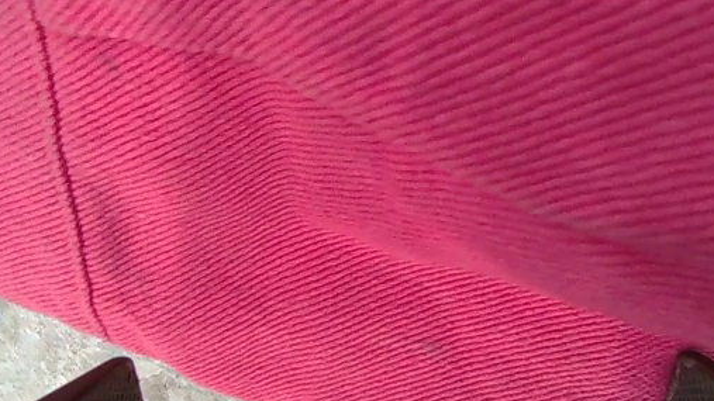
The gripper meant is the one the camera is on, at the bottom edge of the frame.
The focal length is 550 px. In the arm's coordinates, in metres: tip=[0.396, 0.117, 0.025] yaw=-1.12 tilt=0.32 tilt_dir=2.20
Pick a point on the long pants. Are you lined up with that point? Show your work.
Long pants: at (438, 107)
Going straight down, the gripper lands at: (424, 333)
Gap right in the picture ≈ 0.004 m
Gap up in the picture ≈ 0.050 m
Picture right, in the arm's axes = (cos(yaw), sin(yaw)) = (cos(-1.12), sin(-1.12)) = (0.436, -0.900)
Picture up, in the arm's axes = (-sin(yaw), cos(yaw)) = (0.900, 0.436)
Move = gap right × picture right + gap up × picture up = 0.004 × (0.436, -0.900) + 0.050 × (0.900, 0.436) = (0.047, 0.018) m
New position = tip + move = (0.396, 0.117) + (0.047, 0.018) = (0.443, 0.135) m
Length of the move = √(0.047² + 0.018²) = 0.050 m
Lined up (within 0.02 m)? 0.050 ≥ 0.02, so no
